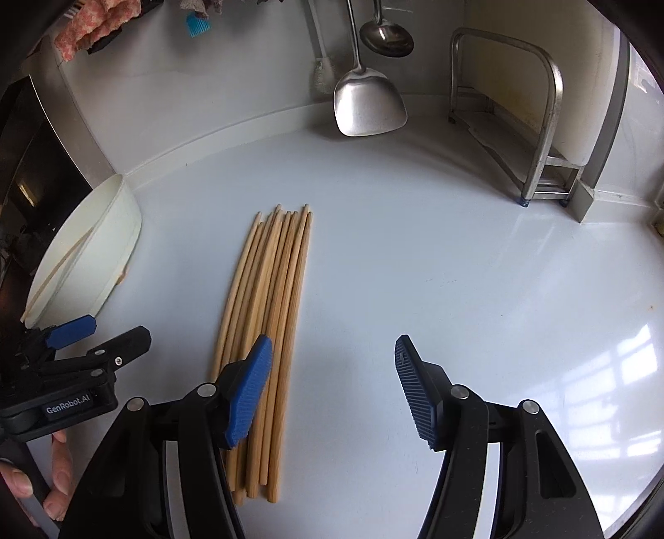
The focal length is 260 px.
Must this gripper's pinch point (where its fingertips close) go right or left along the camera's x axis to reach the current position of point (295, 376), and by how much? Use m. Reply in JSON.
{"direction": "left", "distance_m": 0.026}

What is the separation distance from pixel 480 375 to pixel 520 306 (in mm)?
64

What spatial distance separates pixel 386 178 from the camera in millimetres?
251

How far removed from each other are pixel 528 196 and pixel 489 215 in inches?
2.15

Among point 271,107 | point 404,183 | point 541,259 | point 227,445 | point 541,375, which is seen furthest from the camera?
point 271,107

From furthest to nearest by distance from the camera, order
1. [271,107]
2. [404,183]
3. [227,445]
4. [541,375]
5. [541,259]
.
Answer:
1. [271,107]
2. [404,183]
3. [541,259]
4. [541,375]
5. [227,445]

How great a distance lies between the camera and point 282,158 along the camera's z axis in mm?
310

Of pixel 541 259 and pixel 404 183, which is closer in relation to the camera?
pixel 541 259

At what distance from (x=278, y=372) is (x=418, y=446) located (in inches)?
3.93

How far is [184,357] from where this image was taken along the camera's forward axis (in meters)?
0.17

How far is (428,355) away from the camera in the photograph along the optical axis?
5.88 inches

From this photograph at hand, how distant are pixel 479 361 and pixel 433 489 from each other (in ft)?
0.28

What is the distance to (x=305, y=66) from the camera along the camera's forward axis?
27.8 centimetres

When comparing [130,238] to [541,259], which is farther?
[130,238]

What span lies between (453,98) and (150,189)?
550 mm

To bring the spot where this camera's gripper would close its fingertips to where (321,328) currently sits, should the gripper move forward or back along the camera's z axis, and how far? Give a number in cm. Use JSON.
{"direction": "forward", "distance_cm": 4.3}

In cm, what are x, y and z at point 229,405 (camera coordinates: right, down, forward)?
(-3.4, 4.0, 7.0)

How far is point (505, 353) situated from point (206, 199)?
0.36m

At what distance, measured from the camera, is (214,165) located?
0.35 meters

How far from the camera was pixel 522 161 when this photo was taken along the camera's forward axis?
21.0cm

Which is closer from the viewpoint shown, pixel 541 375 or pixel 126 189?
pixel 541 375

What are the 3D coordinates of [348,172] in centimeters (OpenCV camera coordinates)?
(1.6, -12.1, 26.6)

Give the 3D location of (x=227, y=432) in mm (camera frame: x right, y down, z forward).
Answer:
(-32, 46, 63)

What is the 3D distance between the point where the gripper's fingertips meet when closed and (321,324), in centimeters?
4.7

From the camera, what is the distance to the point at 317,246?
0.21 meters

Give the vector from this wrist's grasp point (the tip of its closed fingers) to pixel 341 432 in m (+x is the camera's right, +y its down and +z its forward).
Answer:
(0.003, 0.054, 0.004)

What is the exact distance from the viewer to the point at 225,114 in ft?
1.08
